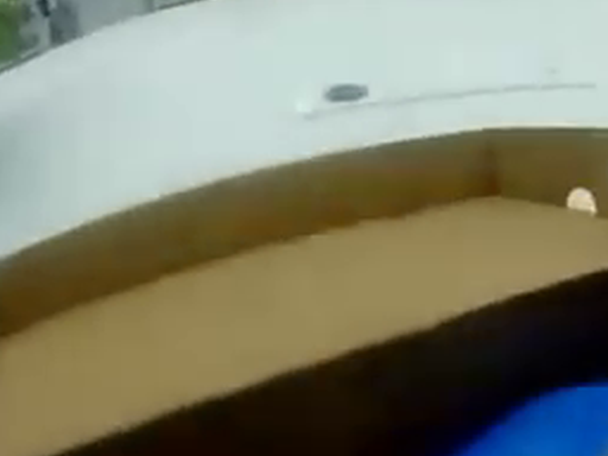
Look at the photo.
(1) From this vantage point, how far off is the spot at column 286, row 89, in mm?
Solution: 457 mm
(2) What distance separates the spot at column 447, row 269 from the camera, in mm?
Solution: 147 mm
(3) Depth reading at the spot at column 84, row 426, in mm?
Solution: 108 mm
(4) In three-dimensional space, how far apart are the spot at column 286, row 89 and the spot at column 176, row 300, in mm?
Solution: 302 mm
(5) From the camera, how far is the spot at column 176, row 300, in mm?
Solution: 199 mm
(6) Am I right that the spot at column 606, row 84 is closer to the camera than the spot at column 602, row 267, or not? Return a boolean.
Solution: false
